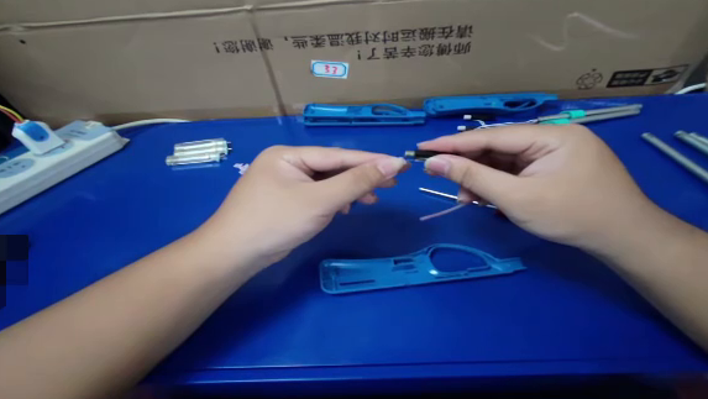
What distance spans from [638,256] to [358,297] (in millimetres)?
175

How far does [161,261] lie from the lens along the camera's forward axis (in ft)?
0.721

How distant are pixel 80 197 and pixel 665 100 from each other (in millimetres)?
711

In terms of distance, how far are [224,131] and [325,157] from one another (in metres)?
0.327

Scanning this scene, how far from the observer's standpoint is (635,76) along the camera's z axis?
46.9 centimetres

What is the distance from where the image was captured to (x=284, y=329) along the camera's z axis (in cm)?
28.5

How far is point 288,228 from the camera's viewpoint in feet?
0.743

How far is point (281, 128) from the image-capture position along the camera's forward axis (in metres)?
0.531

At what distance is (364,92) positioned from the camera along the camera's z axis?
48.2 centimetres

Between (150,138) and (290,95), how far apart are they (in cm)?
19.3

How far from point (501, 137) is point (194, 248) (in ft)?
0.628

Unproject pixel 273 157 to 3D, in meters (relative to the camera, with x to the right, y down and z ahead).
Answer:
(-0.050, -0.035, 0.243)

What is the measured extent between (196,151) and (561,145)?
0.381 metres

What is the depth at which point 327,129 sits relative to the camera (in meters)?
0.492

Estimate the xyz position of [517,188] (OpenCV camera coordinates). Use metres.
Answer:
(0.088, -0.008, 0.213)

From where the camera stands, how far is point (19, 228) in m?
0.407

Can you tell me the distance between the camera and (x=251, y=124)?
1.742 ft

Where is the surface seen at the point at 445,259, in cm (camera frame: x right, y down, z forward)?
(7.1, 6.1, 31.1)
